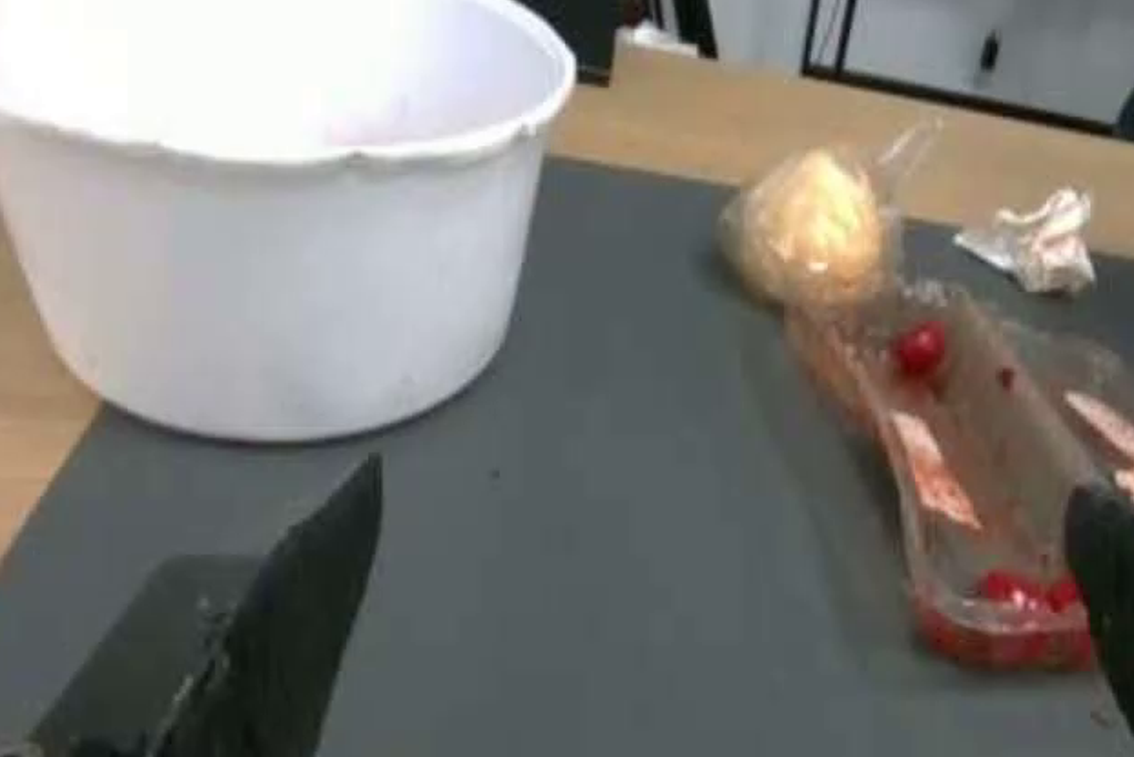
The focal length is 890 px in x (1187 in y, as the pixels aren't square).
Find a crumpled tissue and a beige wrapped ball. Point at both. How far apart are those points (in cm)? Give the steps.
Crumpled tissue: at (1036, 239), depth ≈ 54.0 cm
Beige wrapped ball: at (810, 221), depth ≈ 44.7 cm
Offset in the image plane ≈ 15.6 cm
Depth offset = 54.0 - 44.7 = 9.3 cm
Total distance = √(offset in the image plane² + depth offset²) = √(15.6² + 9.3²) = 18.2 cm
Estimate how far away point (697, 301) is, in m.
0.457
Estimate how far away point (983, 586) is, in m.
0.309
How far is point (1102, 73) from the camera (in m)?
3.161
